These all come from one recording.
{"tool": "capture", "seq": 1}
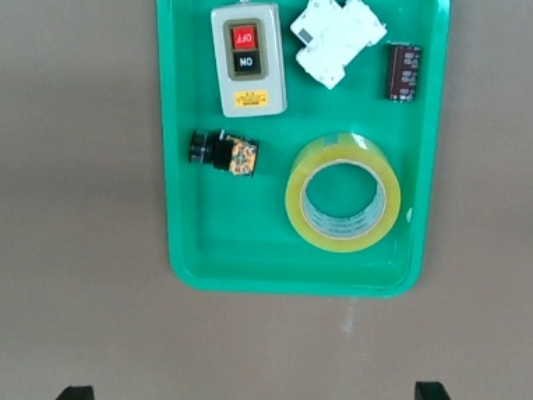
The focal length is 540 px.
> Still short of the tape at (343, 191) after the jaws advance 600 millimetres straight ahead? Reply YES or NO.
NO.
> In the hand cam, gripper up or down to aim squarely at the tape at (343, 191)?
Up.
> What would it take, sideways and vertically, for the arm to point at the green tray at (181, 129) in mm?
98 millimetres left; 90 millimetres up.
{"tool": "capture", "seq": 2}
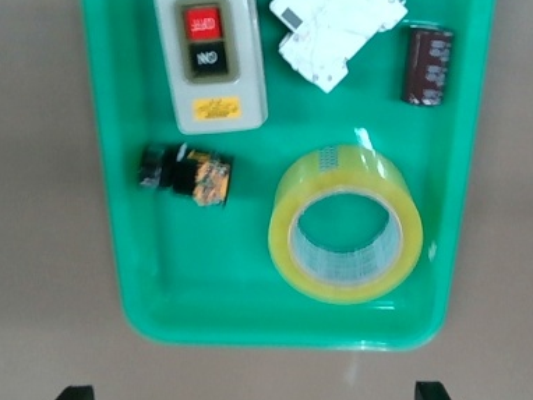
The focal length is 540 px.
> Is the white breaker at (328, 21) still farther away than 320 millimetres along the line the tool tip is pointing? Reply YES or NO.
NO.
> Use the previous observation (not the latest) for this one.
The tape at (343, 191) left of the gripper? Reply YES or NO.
NO.
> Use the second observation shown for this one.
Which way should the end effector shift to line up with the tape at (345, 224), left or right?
Right.
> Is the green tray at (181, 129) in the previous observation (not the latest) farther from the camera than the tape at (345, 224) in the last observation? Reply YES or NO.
YES.
